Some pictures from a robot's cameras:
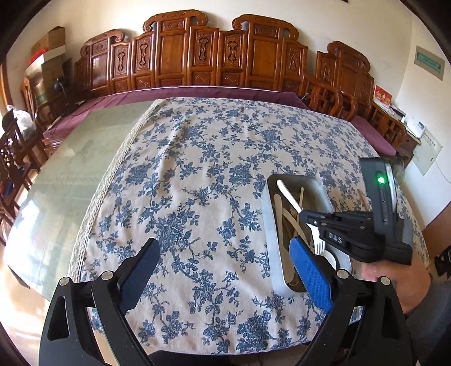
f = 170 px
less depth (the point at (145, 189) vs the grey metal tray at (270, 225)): grey metal tray at (270, 225)
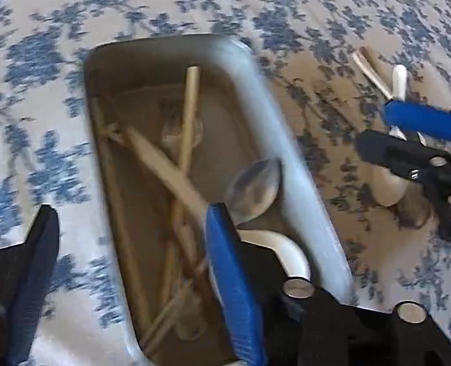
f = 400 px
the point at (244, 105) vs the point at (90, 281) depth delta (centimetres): 7.0
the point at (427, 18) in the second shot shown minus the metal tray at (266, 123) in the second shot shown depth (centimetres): 20.6
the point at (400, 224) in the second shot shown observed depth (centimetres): 30.3
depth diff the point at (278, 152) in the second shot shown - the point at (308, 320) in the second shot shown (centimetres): 18.8
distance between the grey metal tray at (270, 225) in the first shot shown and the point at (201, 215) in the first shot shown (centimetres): 12.1
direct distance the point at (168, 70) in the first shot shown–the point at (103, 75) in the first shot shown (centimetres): 63.1
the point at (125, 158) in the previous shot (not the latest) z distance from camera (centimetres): 38.6
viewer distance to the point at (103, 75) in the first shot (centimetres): 98.0
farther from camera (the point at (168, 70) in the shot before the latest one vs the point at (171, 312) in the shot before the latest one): point at (168, 70) in the shot before the latest one
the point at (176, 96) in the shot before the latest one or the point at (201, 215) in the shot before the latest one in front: point at (201, 215) in the shot before the latest one
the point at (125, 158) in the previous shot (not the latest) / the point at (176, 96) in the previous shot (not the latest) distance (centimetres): 78.3
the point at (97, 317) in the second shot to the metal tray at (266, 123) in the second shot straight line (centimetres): 16.6
